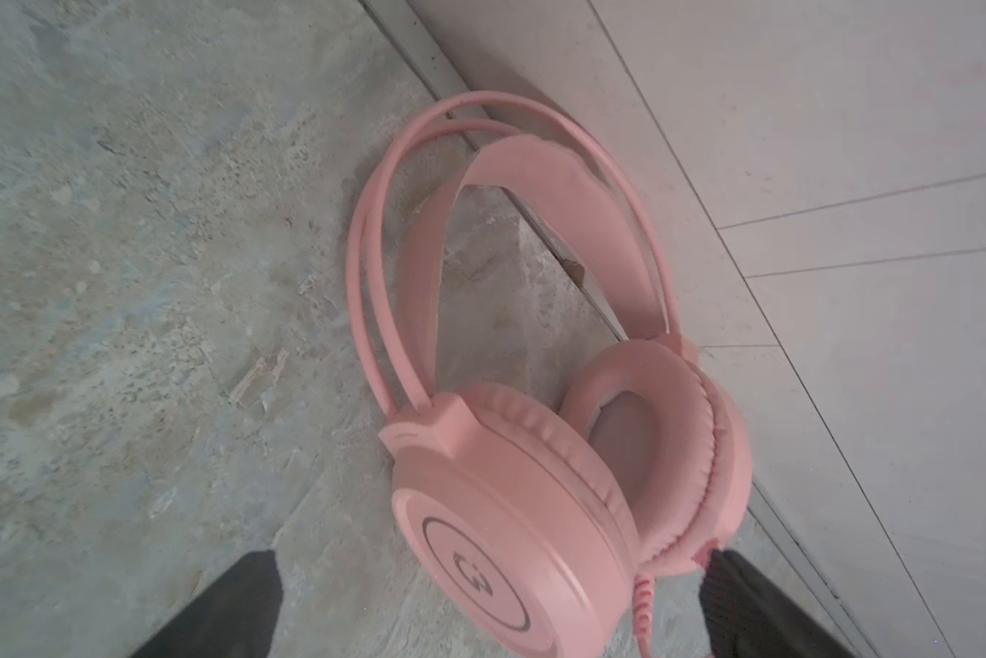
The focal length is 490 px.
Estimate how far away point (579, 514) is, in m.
0.158
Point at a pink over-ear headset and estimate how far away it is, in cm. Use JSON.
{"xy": [526, 535], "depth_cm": 15.0}
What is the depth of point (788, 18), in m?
0.184
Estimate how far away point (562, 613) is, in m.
0.158
